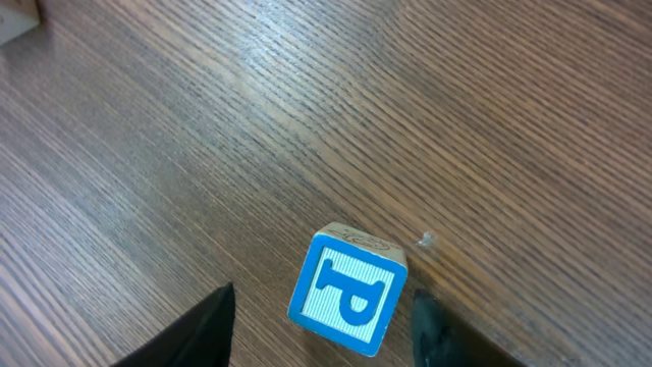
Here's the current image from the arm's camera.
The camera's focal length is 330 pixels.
Prompt: up or down, tool frame, gripper line to the pale wooden cube located at (16, 16), how far
Measure in m. A rough figure will do.
Response: 0.08 m up

Prompt: I need to line up with the pale wooden cube located at (16, 16). How far sideways? Measure in m. A rough figure will do.
Response: 0.14 m to the left

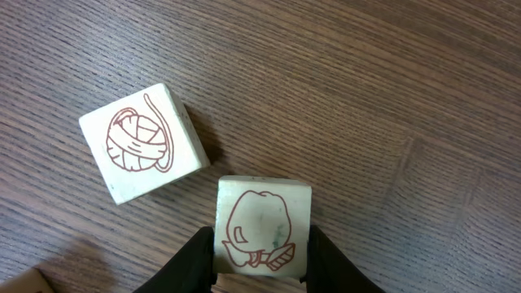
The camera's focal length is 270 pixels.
Prompt: up or down, tool frame, gripper line to the pale wooden cube located at (143, 142), how far
Measure in m. A rough figure will do.
Response: 0.04 m up

Prompt: I need to line up with the pale wooden cube located at (143, 142). How far sideways? Measure in m. A rough figure will do.
Response: 0.04 m to the left

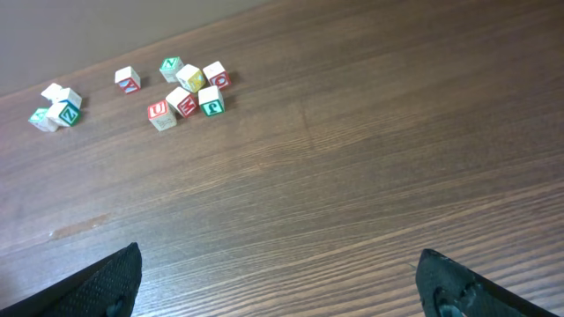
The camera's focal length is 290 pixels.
Prompt: I need to line up with the teal-printed wooden letter cube located at (210, 97). How far sideways? Measure in m. A rough figure will do.
Response: 0.10 m to the left

